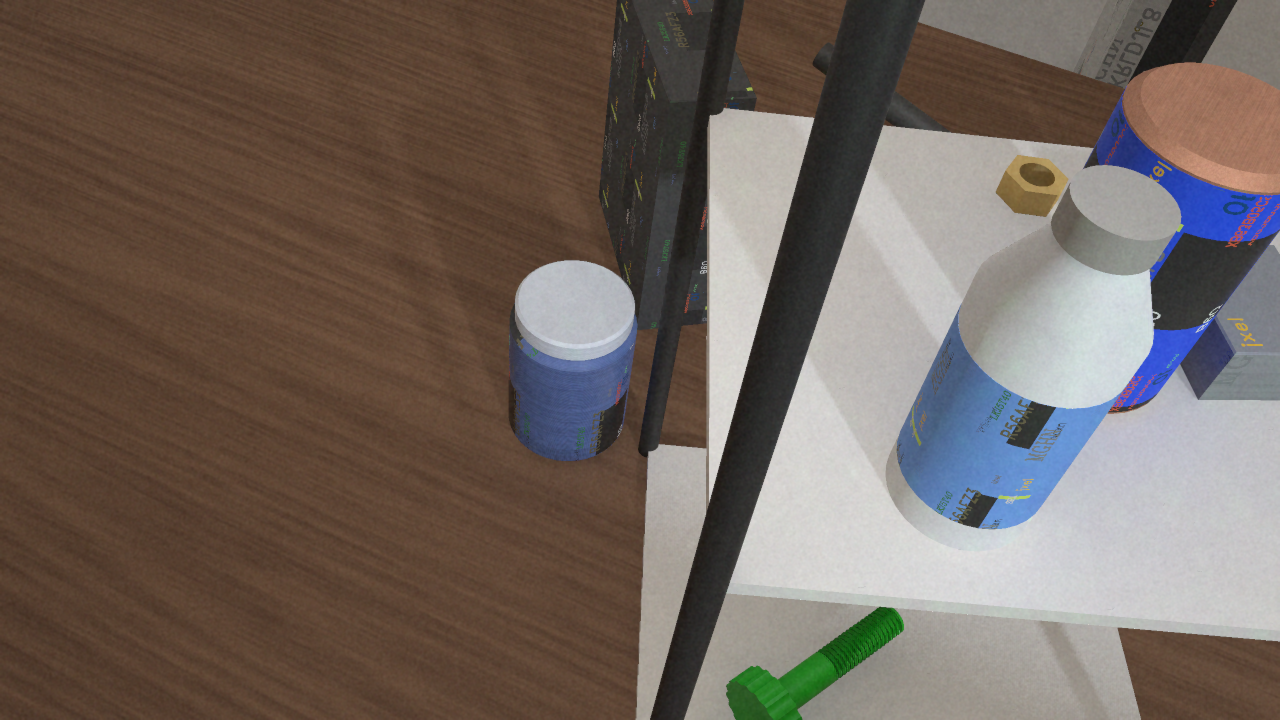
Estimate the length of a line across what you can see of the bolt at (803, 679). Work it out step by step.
Actual size ≈ 10.5 cm
Edge pixels: (733, 712), (892, 639)
Size in the image = √((892 − 733)² + (712 − 639)²) = 175 px
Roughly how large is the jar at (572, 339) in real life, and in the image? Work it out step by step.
Actual size ≈ 13.5 cm
Edge pixels: (571, 460), (573, 260)
Size in the image = √((573 − 571)² + (460 − 260)²) = 200 px
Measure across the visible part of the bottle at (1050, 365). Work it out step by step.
Actual size ≈ 5.3 cm
Edge pixels: (961, 303), (1110, 407)
Size in the image = √((1110 − 961)² + (407 − 303)²) = 182 px
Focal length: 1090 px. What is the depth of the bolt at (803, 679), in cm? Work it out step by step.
Depth = focal length × actual size ÷ size in the image = 1090 × 10.5 ÷ 175 = 65.4 cm
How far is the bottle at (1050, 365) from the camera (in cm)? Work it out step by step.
Depth = focal length × actual size ÷ size in the image = 1090 × 5.3 ÷ 182 = 31.7 cm
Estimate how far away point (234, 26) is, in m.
1.015
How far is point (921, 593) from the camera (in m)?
0.369
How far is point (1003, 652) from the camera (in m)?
0.672
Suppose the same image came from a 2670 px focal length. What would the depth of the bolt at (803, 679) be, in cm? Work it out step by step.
Depth = focal length × actual size ÷ size in the image = 2670 × 10.5 ÷ 175 = 160.2 cm
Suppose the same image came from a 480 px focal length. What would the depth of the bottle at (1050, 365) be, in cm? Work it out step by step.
Depth = focal length × actual size ÷ size in the image = 480 × 5.3 ÷ 182 = 14.0 cm
